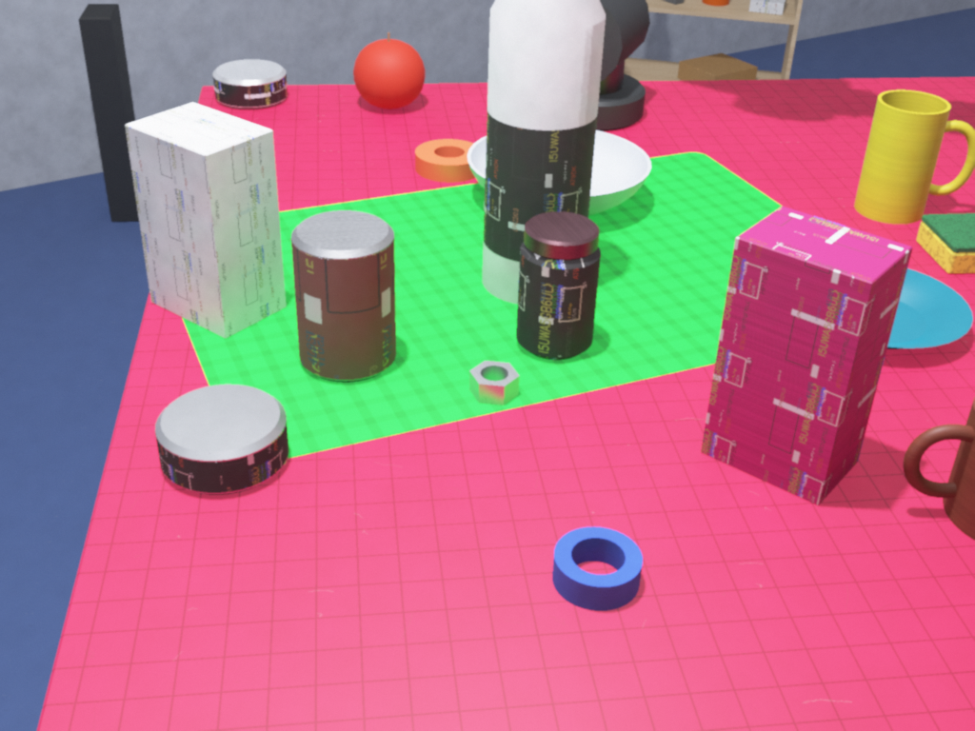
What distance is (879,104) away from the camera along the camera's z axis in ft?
3.560

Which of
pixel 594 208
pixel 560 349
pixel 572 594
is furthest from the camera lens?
pixel 594 208

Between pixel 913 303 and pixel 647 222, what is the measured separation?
0.855 ft

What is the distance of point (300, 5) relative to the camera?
3446 millimetres

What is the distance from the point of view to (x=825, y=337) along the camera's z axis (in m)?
0.693

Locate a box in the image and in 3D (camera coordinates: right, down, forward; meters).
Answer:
(802, 349), at (0.195, -0.010, 0.707)

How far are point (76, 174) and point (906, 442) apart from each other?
298.3cm

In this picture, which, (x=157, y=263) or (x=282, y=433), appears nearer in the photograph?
(x=282, y=433)

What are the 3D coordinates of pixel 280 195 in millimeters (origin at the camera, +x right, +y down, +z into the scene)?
(-205, -168, 1131)

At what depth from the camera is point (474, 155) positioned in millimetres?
1136

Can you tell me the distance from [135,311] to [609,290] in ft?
6.363

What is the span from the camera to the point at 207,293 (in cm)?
89.0

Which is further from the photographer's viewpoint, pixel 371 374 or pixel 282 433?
pixel 371 374

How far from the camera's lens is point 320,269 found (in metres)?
0.800

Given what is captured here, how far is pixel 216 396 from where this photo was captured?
30.39 inches

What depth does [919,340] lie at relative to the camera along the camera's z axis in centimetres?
91.7

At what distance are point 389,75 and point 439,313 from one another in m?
0.456

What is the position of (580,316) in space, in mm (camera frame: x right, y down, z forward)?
(70, -37, 866)
